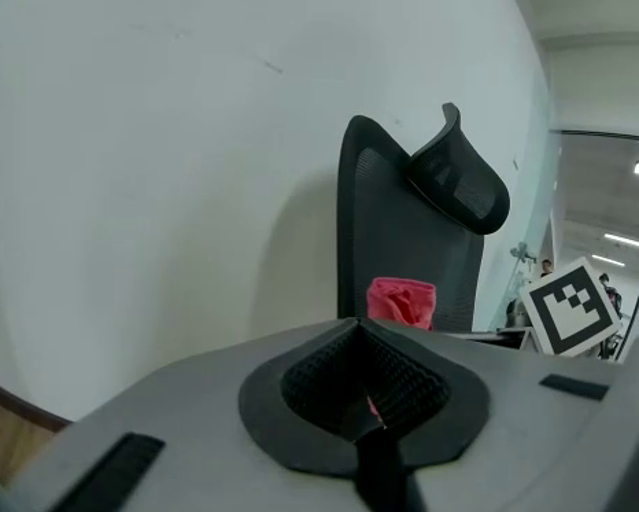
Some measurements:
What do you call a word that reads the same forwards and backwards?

It is called a palindrome.

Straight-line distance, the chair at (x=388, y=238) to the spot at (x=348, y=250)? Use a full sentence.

The straight-line distance between the chair at (x=388, y=238) and the spot at (x=348, y=250) is 83 millimetres.

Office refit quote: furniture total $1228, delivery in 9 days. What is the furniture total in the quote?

$1228

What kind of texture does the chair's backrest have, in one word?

Mesh

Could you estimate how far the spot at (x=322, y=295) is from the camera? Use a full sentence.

Measured from the camera, the spot at (x=322, y=295) is 426 millimetres away.

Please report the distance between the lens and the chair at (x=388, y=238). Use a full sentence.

From where the picture was taken, the chair at (x=388, y=238) is about 301 millimetres away.

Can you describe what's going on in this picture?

A black office chair with a headrest stands by a pale wall, with a pink cloth in front of it, a black-and-white square marker to the right, and a dark gripper in the foreground.

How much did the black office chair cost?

The photo can't tell

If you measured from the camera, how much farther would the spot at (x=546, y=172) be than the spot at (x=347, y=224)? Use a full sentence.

The spot at (x=546, y=172) is more remote from the camera than the spot at (x=347, y=224) by 640 millimetres.

